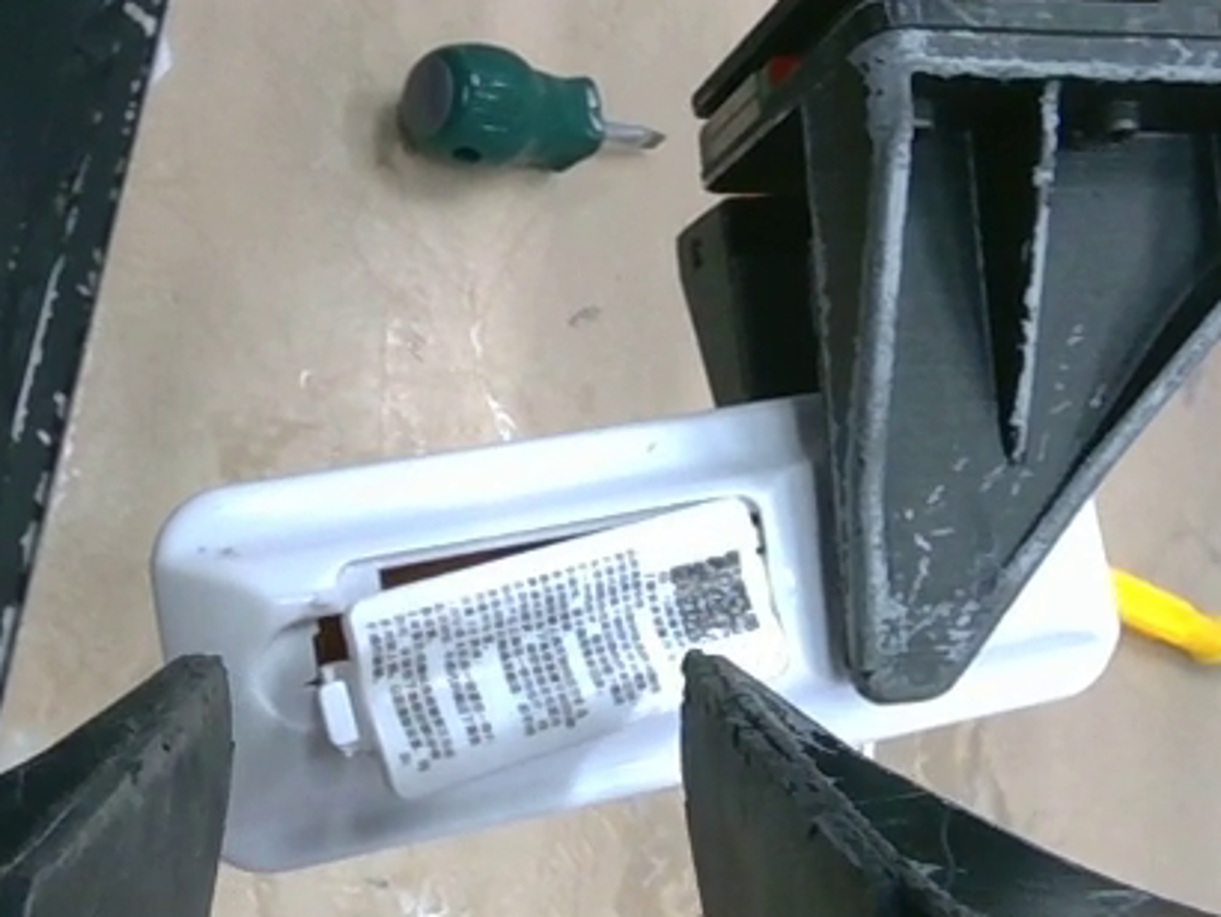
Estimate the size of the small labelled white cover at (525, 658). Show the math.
Real size ≈ 5.5 cm
Endpoints: (354, 707), (770, 590)
Apparent size = sqrt((770 - 354)^2 + (707 - 590)^2) = 432 px
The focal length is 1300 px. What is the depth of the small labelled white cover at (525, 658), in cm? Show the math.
Depth = focal length * real size / apparent size = 1300 * 5.5 / 432 = 16.6 cm
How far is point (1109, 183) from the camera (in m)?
0.172
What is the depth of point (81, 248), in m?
0.318
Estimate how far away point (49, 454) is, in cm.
30.2
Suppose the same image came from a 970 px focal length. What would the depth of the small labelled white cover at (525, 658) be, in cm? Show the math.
Depth = focal length * real size / apparent size = 970 * 5.5 / 432 = 12.3 cm
